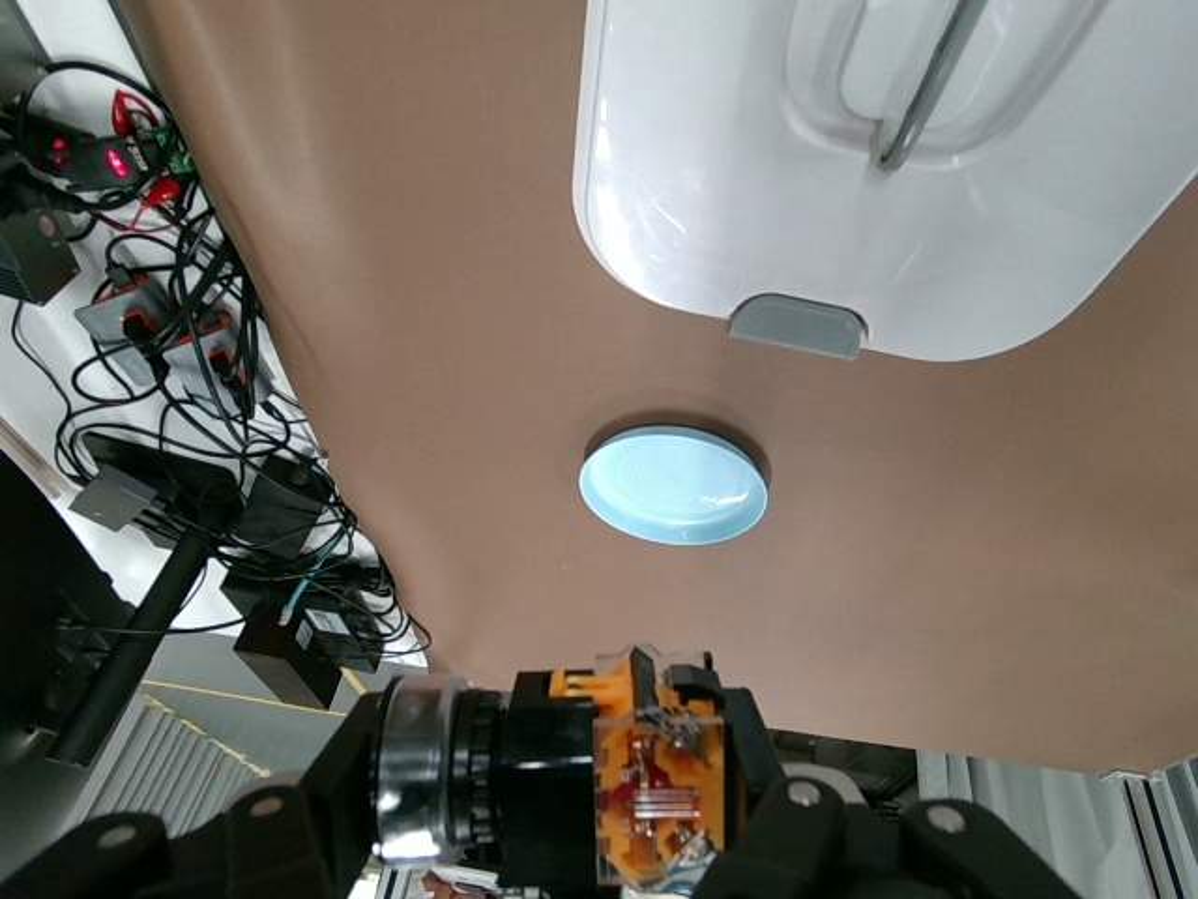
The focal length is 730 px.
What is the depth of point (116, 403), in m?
0.750
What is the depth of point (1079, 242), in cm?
30.1
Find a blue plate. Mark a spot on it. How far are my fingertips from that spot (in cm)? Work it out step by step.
Where the fingertips would meet: at (555, 716), depth ≈ 16.4 cm
Blue plate: at (663, 482), depth ≈ 72.3 cm
Ahead = object depth - fingertip depth = 72.3 - 16.4 = 55.9 cm
Right of the fingertips ≈ 7.1 cm
Down from the fingertips ≈ -3.0 cm
Straight-line distance = √(ahead² + right² + down²) = √(55.9² + 7.1² + (-3.0)²) = 56.4 cm
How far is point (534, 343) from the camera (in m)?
0.611
